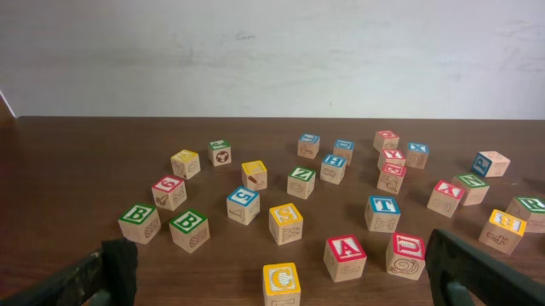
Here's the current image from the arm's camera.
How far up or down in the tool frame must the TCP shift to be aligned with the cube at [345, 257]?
down by 13.0 cm
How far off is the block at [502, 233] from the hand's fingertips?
32.6 cm
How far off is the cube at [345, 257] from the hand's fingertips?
18.9 cm
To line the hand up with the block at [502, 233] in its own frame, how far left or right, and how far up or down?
right by 25.0 cm and down by 13.7 cm
